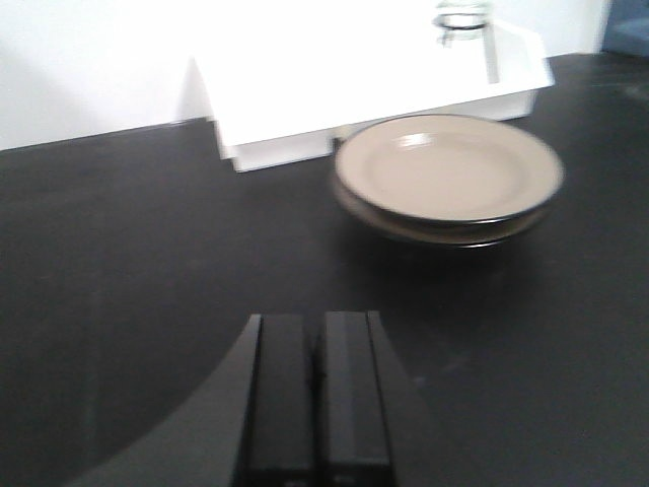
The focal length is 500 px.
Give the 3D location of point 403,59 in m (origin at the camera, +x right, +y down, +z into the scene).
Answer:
(0.139, -0.248, 0.767)

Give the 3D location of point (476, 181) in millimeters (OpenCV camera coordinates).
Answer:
(173, -44, 530)

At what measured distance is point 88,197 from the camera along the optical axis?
648 mm

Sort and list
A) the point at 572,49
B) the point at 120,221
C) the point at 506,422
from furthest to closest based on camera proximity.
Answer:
the point at 572,49
the point at 120,221
the point at 506,422

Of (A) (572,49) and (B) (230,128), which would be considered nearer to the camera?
(B) (230,128)

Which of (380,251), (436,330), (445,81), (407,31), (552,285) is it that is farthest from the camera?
(407,31)

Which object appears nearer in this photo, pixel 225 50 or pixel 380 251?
pixel 380 251

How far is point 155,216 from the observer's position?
1.961 ft

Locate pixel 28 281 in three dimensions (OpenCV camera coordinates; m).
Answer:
(-0.285, 0.059, 0.515)

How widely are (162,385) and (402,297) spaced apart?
0.22 metres

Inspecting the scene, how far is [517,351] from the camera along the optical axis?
0.41m

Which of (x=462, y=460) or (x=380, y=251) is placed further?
(x=380, y=251)

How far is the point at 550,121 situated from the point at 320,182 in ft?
1.18

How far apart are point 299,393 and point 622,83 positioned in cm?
92.8

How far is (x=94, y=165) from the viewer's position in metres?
0.72

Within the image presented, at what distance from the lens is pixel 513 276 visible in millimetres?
475

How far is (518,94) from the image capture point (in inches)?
28.04

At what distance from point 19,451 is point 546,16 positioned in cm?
99.1

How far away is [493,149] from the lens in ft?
1.83

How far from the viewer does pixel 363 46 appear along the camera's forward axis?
0.83 meters

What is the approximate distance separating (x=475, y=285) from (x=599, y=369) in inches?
4.68

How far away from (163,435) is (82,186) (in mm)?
665

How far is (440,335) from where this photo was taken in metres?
0.42
